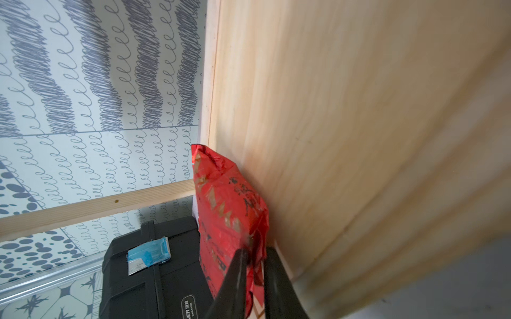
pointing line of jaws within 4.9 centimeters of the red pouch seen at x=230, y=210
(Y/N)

Y

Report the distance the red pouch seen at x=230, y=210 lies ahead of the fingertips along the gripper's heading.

Approximately 0.010 meters

